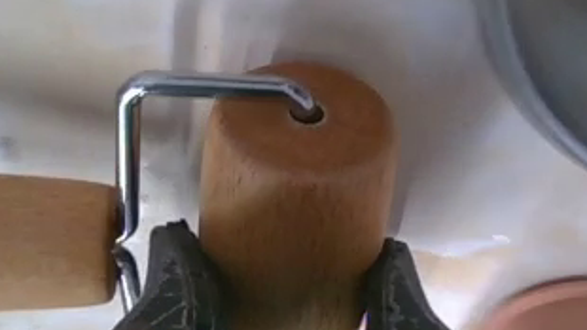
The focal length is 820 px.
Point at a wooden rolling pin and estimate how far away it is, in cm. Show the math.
Location: (294, 211)
Edge pixels: (199, 228), (382, 242)
Size in the image = sqrt((382 - 199)^2 + (242 - 228)^2) = 184 px
Physical size: about 2.8 cm
Distance from the camera = focal length * physical size / size in the image = 820 * 2.8 / 184 = 12.5 cm
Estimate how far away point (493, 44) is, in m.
0.107
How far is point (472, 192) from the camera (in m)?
0.149
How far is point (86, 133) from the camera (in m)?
0.148
